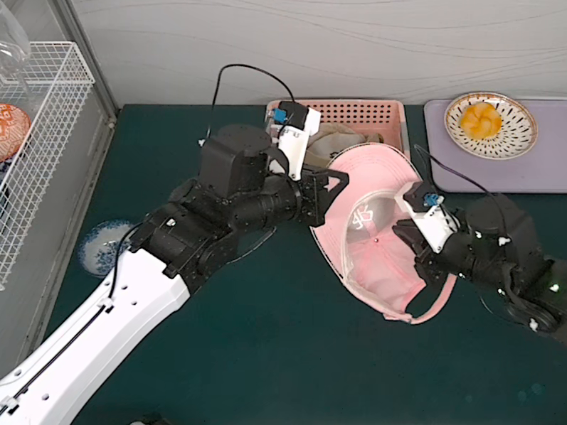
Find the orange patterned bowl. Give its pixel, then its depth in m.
(1, 128), 0.732 m
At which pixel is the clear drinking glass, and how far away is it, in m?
(9, 49), 0.698 m
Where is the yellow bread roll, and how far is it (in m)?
(481, 120), 1.166 m
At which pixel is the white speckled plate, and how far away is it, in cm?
(516, 137), 116.4 cm
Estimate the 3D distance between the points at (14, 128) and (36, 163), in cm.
10.2
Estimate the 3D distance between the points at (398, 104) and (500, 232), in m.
0.60
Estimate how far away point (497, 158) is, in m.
1.12
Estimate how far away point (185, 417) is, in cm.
81.6
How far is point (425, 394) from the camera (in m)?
0.82
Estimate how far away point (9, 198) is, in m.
0.61
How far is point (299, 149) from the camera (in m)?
0.63
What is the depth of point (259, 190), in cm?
55.7
